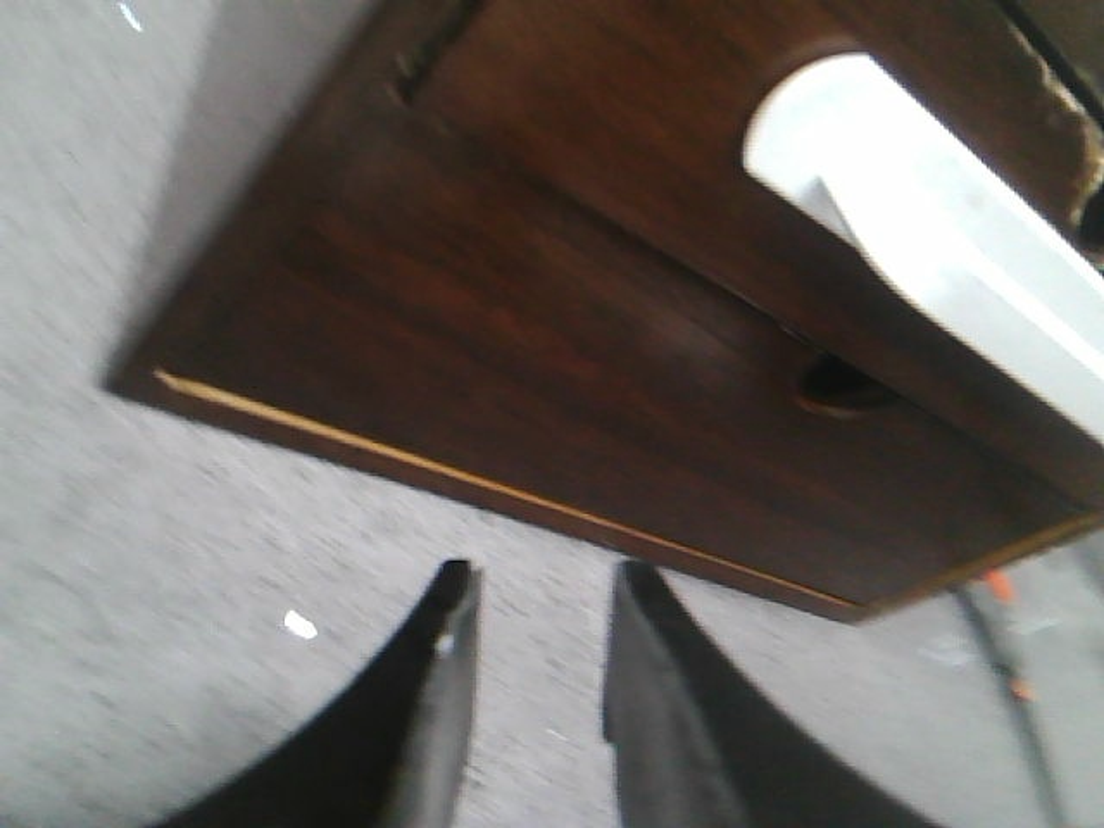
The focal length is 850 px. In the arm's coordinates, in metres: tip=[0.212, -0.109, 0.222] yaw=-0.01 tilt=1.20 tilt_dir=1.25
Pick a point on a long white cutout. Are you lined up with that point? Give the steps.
Long white cutout: at (915, 226)
Going straight down, the gripper lands at: (199, 804)
Error right in the image: about 0.053 m
Error up in the image: about 0.085 m
Image right, in the arm's axes = (cos(yaw), sin(yaw)) = (cos(-0.01), sin(-0.01)) = (1.000, -0.010)
Image up, in the arm's axes = (-sin(yaw), cos(yaw)) = (0.010, 1.000)
Move = error right * image right + error up * image up = 0.053 * (1.000, -0.010) + 0.085 * (0.010, 1.000) = (0.054, 0.084) m
Target = tip + move = (0.212, -0.109) + (0.054, 0.084) = (0.266, -0.025) m
Distance to move = sqrt(0.054^2 + 0.084^2) = 0.100 m
Lined up (within 0.02 m)? 0.100 >= 0.02, so no
